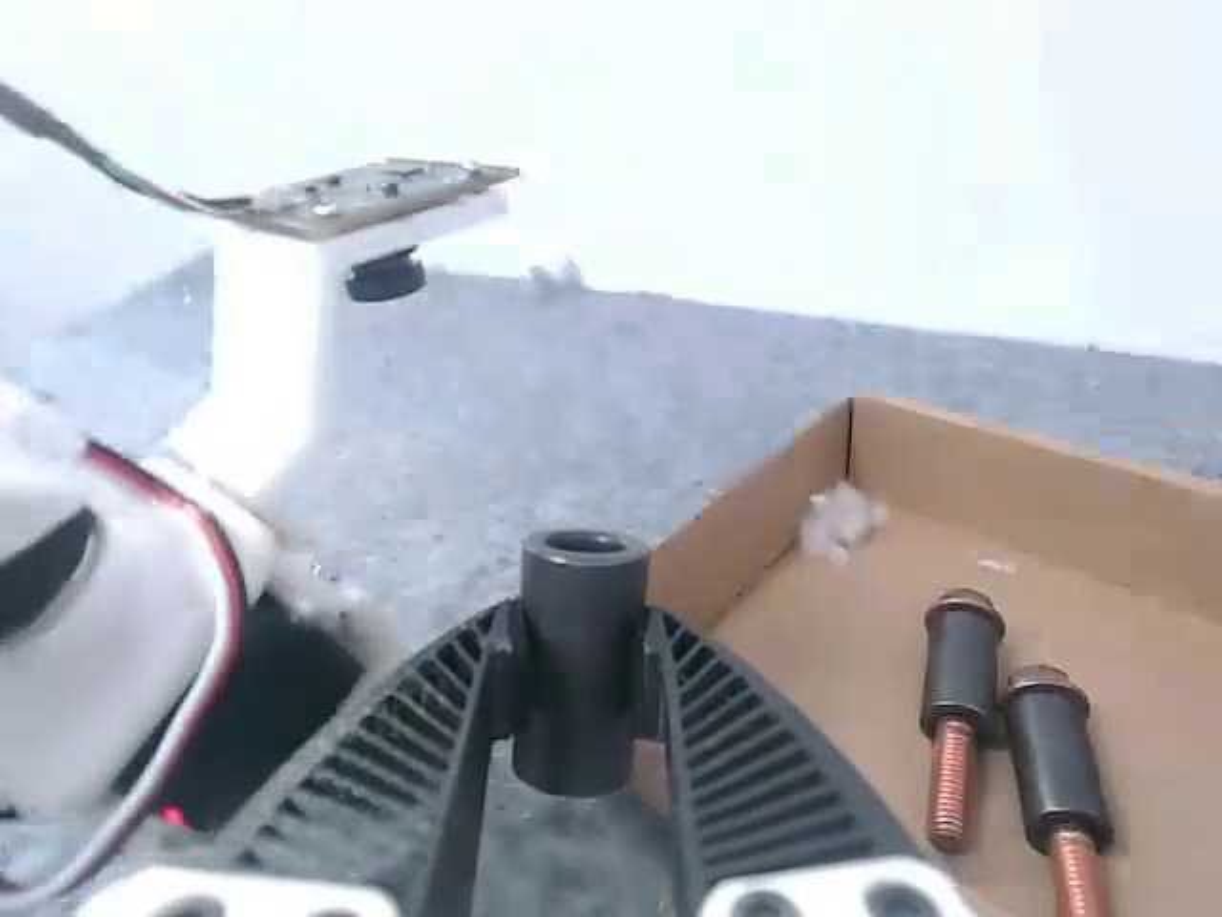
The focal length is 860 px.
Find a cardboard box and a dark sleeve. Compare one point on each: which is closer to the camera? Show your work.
Cardboard box: at (1070, 488), depth ~ 26.2 cm
Dark sleeve: at (583, 575), depth ~ 11.5 cm
Depths: 11.5 < 26.2
Closer: dark sleeve
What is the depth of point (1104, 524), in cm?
26.0
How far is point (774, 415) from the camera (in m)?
0.364
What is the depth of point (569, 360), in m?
0.430
